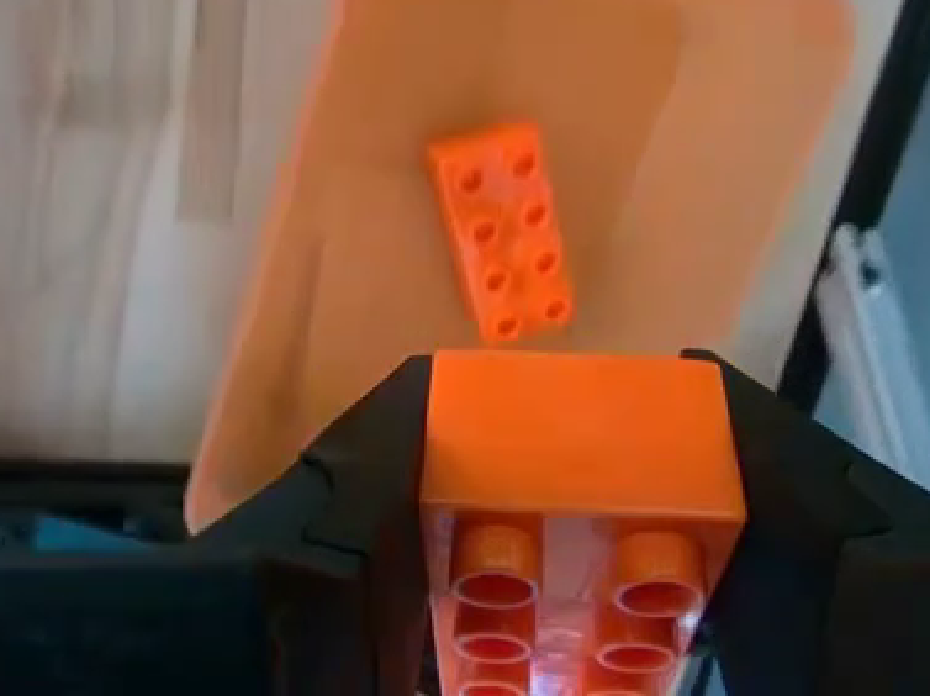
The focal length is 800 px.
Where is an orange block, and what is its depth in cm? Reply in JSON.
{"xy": [585, 509], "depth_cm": 7.6}
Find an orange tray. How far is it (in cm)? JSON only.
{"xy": [558, 8], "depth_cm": 25.0}
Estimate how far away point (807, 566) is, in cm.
6.5
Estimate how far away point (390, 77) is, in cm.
24.4
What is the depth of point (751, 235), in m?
0.30
